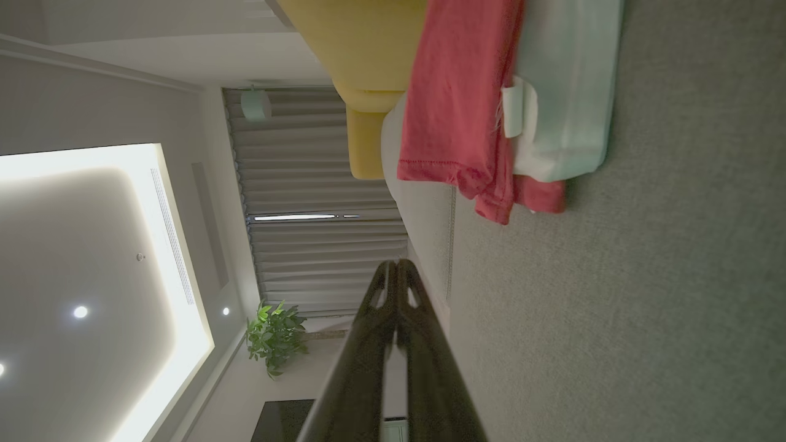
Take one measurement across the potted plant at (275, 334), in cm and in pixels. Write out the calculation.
Physical size ≈ 75.0 cm
Endpoints: (249, 358), (298, 315)
Apparent size = sqrt((298 - 249)^2 + (358 - 315)^2) = 65 px
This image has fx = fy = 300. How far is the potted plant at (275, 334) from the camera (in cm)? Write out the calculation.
Distance = focal length * physical size / apparent size = 300 * 75.0 / 65 = 346.2 cm
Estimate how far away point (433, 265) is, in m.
0.70
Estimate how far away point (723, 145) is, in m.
0.09
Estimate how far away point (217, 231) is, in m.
3.61
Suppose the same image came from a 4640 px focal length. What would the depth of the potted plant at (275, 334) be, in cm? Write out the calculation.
Distance = focal length * physical size / apparent size = 4640 * 75.0 / 65 = 5353.8 cm
